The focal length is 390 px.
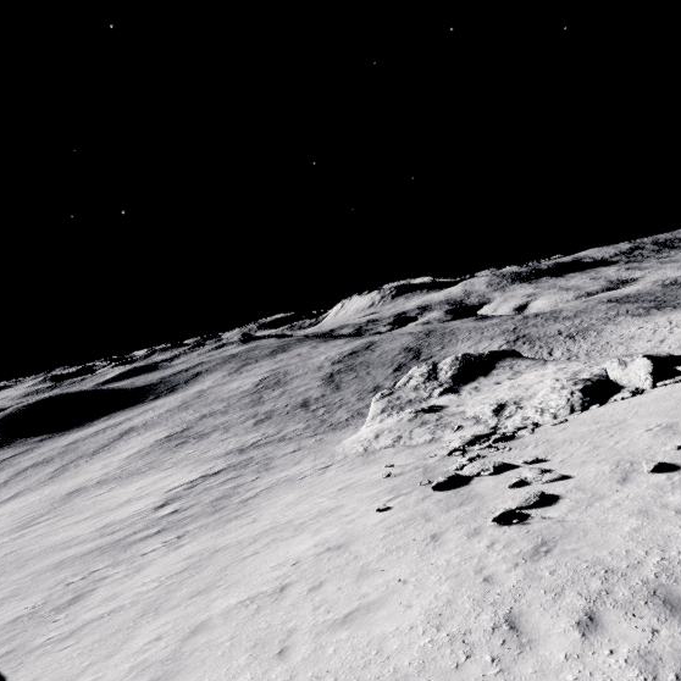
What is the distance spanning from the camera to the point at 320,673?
250 inches

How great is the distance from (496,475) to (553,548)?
6378mm

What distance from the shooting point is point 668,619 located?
5.44 metres

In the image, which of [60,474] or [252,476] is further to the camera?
[60,474]

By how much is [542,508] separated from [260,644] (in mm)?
7396

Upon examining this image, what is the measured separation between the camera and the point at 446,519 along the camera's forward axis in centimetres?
1139

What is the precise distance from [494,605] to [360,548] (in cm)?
503

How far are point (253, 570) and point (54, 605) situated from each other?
8572 millimetres

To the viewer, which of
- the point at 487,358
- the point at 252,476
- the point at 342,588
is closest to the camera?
the point at 342,588

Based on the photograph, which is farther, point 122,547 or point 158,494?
point 158,494

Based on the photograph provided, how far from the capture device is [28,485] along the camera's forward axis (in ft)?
200

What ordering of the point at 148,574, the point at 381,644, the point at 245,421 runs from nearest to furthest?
the point at 381,644 < the point at 148,574 < the point at 245,421

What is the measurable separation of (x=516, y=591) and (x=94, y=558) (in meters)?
20.5

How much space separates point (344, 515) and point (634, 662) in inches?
429

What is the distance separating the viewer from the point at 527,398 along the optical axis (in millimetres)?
29985

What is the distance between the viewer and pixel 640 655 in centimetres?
499

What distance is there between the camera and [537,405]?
2520 centimetres

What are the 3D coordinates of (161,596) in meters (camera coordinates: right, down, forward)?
(-5.58, 8.03, 11.93)

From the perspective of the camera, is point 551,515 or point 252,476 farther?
point 252,476

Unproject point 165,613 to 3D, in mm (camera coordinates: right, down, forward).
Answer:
(-4855, 7597, 10589)

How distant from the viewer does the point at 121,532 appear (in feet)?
74.2

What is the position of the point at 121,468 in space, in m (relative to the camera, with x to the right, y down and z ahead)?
(-29.55, 17.42, 51.40)

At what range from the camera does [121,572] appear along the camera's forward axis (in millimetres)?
15549
